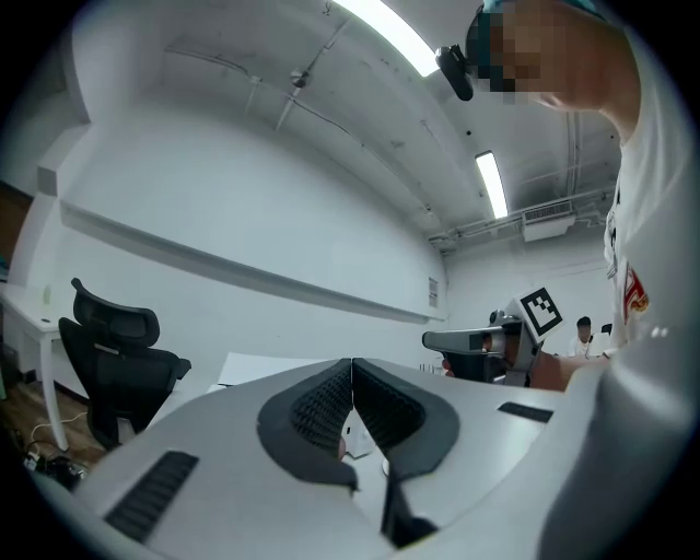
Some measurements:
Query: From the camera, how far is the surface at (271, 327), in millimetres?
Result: approx. 1327 millimetres
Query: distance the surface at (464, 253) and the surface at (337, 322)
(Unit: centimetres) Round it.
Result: approx. 339 centimetres
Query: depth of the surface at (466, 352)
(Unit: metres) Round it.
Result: approx. 0.17 metres
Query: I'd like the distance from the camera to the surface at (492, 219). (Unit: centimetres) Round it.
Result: approx. 238 centimetres
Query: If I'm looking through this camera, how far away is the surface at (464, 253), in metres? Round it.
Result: approx. 3.35 metres
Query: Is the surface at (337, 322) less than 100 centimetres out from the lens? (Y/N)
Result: N
